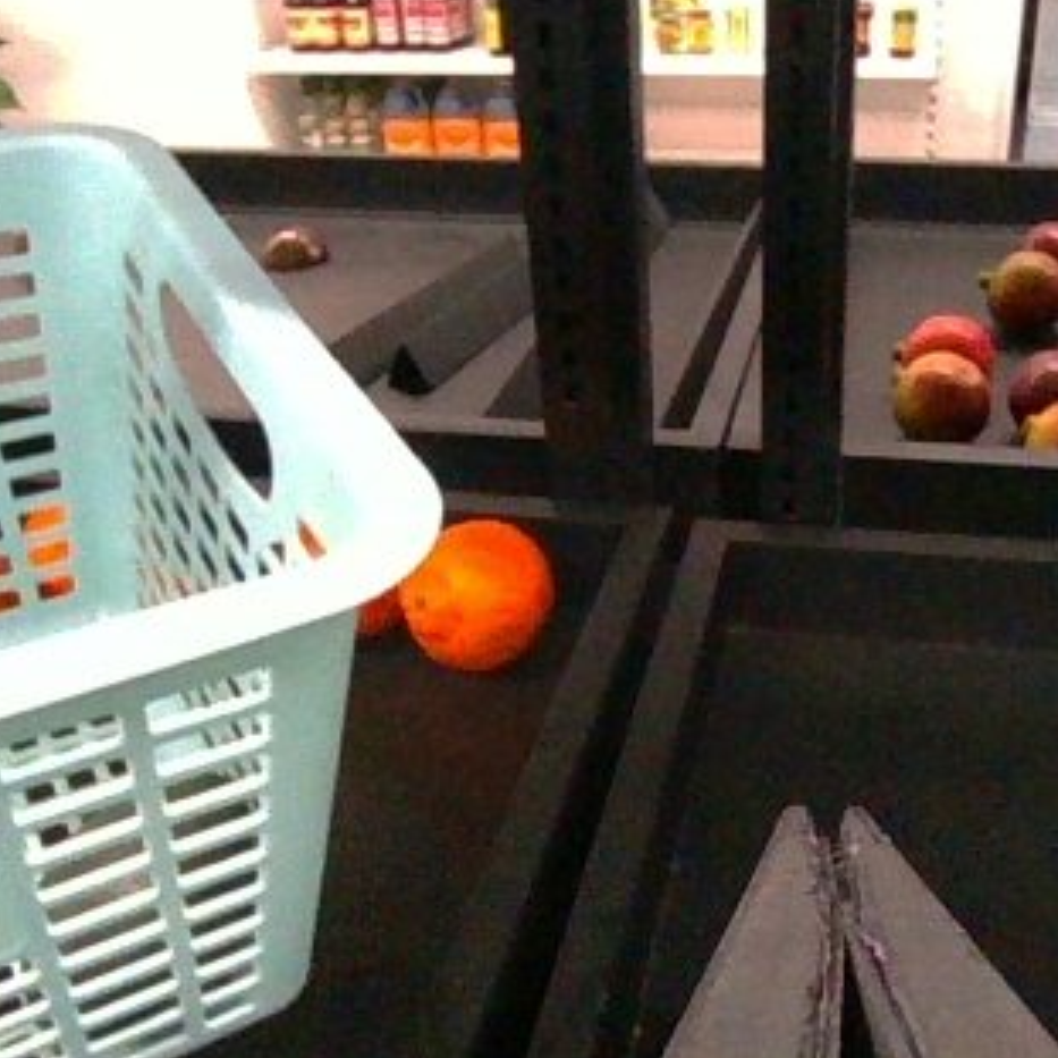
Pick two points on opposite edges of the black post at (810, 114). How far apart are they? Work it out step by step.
True span: about 4.9 cm
Edge pixels: (768, 114), (853, 116)
Span in the image = sqrt((853 - 768)^2 + (116 - 114)^2) = 85 px
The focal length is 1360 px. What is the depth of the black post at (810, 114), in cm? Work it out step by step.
Distance from the camera = focal length * true span / span in the image = 1360 * 4.9 / 85 = 78.4 cm
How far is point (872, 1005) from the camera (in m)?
0.08
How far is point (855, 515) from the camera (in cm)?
90.4
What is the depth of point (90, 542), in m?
0.49
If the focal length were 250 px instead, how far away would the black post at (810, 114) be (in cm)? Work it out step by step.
Distance from the camera = focal length * true span / span in the image = 250 * 4.9 / 85 = 14.4 cm
